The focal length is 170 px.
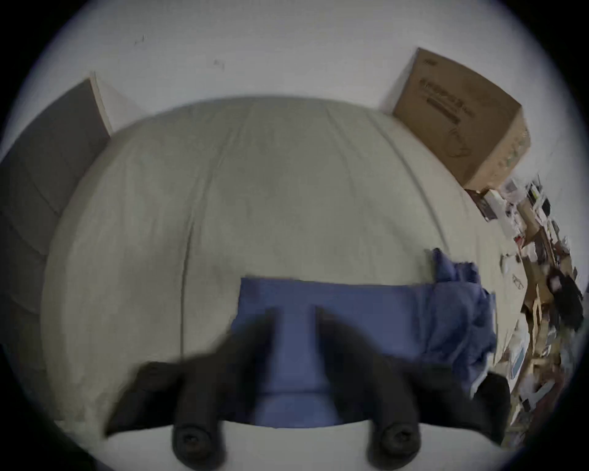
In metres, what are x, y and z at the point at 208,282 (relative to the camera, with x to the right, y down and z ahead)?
(-0.101, 0.054, 0.184)

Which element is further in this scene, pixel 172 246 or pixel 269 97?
pixel 269 97

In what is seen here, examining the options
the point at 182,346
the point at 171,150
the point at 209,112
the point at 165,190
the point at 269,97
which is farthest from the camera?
the point at 269,97

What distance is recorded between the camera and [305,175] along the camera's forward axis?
0.289 metres

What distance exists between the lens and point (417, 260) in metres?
0.238

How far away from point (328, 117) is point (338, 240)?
1.361 ft

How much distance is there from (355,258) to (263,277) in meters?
0.122

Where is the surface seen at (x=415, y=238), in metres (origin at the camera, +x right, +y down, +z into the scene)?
(0.211, 0.004, 0.259)

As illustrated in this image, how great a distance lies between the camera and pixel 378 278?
0.704ft

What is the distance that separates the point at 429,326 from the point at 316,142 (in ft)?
1.341

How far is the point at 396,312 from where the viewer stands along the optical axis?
7.61 inches

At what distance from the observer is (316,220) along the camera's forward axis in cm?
24.6

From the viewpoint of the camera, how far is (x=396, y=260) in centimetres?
23.2

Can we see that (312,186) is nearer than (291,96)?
Yes

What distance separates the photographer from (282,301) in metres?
0.186

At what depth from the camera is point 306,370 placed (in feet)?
0.494

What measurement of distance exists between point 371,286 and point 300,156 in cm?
26.2

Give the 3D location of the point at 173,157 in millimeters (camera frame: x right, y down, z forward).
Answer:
(-251, -164, 281)

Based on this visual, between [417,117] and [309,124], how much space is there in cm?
70.3

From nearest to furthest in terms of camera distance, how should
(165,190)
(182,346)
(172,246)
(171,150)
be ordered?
(182,346)
(172,246)
(165,190)
(171,150)

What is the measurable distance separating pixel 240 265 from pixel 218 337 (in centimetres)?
8.8

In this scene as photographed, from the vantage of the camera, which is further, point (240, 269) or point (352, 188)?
point (352, 188)

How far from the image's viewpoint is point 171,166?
26.7 centimetres
